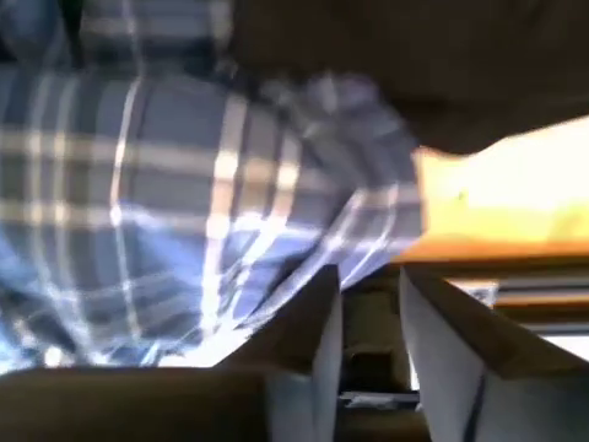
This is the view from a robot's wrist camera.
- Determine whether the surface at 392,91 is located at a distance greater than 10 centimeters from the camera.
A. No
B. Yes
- B. Yes
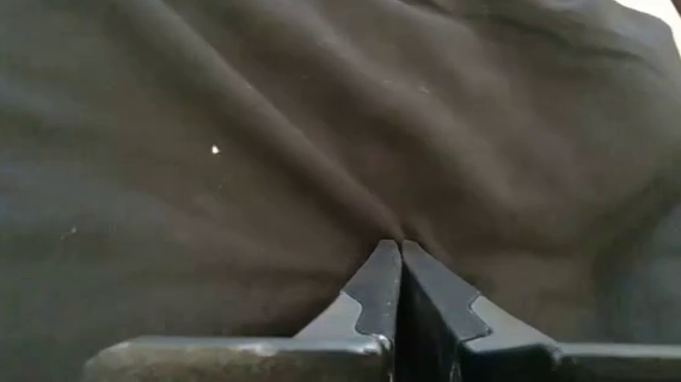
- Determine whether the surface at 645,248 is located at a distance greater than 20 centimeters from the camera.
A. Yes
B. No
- B. No
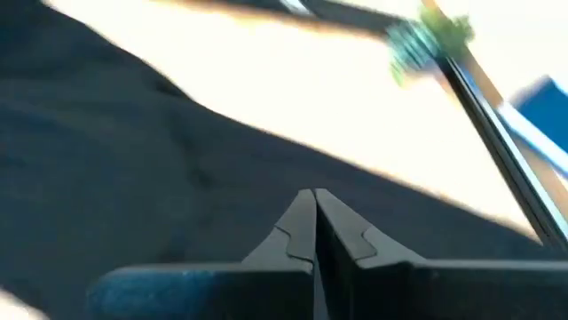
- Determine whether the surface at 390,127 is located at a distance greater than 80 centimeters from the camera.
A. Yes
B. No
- B. No
